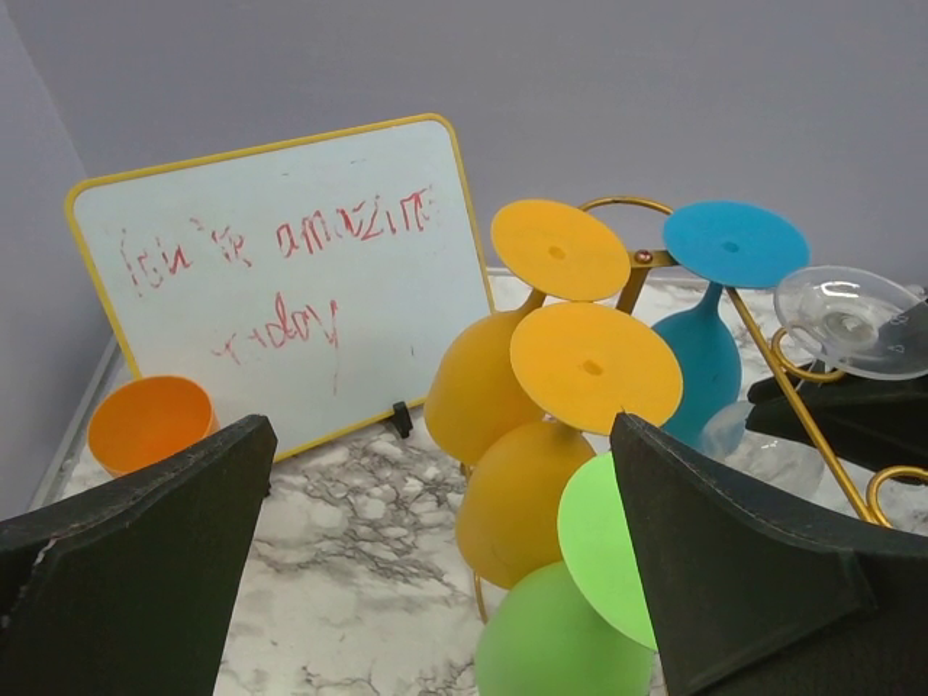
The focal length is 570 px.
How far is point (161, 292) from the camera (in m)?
0.481
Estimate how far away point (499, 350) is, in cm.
33.6
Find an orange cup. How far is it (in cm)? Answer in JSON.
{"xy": [163, 413], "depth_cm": 44.3}
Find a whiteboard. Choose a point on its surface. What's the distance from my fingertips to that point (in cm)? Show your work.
Where the fingertips would meet: at (443, 427), depth ≈ 14.9 cm
Whiteboard: at (300, 276), depth ≈ 52.9 cm
Ahead = object depth − fingertip depth = 52.9 − 14.9 = 38.0 cm
Right of the fingertips ≈ -15.0 cm
Down from the fingertips ≈ -9.2 cm
Total distance = √(ahead² + right² + down²) = √(38.0² + (-15.0)² + (-9.2)²) = 41.9 cm
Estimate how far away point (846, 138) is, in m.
0.662
